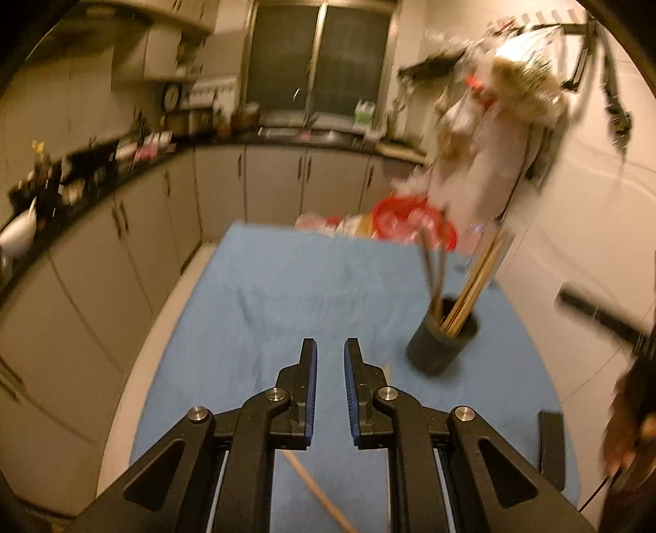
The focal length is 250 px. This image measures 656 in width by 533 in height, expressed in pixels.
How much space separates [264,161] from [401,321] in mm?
1306

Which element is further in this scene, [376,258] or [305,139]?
[305,139]

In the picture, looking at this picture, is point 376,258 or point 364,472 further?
point 376,258

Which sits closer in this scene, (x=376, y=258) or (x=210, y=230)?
(x=376, y=258)

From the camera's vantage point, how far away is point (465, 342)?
28.1 cm

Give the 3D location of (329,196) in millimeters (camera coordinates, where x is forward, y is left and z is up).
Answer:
(1495, -8, 526)

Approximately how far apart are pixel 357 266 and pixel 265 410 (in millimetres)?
468

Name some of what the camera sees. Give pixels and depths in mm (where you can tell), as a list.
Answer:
- dark round cup (445, 339): 292 mm
- blue cloth (266, 294): 425 mm
- red bag (413, 223): 812 mm
- blurred black bar (594, 315)
- white wall (581, 246)

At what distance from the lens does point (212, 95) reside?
1.408 meters

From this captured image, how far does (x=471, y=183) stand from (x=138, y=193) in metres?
1.432

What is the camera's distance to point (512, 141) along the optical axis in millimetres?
513

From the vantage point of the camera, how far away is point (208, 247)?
170.9 centimetres

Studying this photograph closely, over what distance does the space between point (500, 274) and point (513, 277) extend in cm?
6.2

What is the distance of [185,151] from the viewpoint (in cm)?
115.1

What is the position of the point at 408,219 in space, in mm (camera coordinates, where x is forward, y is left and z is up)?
(830, -284, 216)

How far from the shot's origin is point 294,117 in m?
1.676

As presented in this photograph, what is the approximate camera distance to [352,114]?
5.483 feet

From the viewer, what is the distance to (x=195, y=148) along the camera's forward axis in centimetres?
124.1
